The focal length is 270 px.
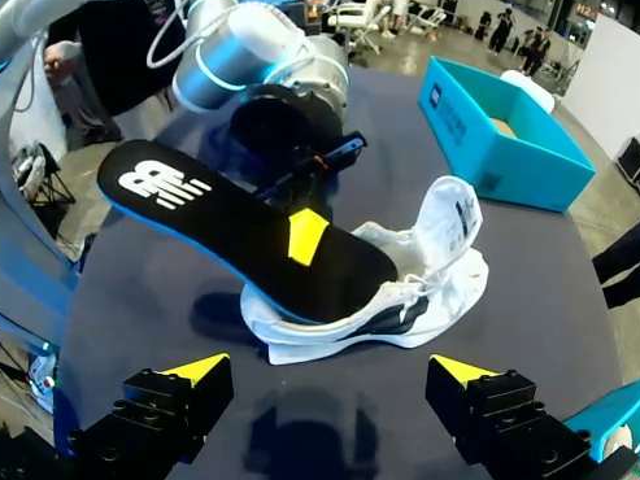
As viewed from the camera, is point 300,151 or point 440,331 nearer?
point 300,151

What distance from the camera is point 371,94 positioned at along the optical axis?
0.643 metres

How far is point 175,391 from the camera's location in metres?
0.066

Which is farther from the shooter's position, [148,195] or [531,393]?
[148,195]

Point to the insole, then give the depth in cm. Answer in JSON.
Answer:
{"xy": [230, 221], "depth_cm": 16.9}

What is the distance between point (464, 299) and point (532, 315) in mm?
178

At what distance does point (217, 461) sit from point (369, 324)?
0.729 feet

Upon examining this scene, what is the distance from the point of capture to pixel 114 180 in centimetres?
13.3

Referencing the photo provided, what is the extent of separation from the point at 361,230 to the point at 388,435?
0.217 meters

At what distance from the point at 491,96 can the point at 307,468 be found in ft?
2.900

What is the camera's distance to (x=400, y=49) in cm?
336.8

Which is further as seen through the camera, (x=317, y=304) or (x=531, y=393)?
(x=317, y=304)

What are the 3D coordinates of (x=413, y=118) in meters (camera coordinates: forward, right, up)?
(0.579, 0.218, 0.293)

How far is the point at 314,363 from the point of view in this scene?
27.4 cm

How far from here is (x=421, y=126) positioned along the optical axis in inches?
21.99

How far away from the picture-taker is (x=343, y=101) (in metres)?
0.296

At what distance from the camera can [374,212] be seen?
400mm

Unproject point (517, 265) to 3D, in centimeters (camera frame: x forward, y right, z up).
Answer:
(35.5, 31.6, -3.5)

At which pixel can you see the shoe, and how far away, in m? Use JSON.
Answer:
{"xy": [422, 280], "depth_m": 0.229}
